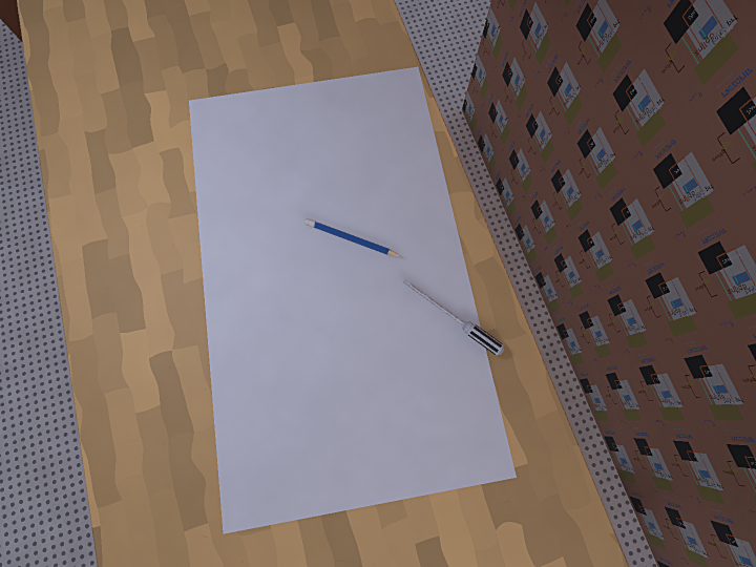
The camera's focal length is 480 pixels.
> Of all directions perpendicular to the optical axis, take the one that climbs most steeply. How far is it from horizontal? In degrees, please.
Approximately 16°.
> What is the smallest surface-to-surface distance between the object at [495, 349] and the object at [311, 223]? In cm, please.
Approximately 2.8 centimetres.
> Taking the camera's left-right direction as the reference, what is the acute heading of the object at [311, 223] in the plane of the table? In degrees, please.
Approximately 21°.
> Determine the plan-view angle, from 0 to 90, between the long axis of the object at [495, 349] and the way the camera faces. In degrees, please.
Approximately 53°.
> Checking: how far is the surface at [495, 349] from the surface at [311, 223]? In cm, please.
Approximately 25.7 centimetres.
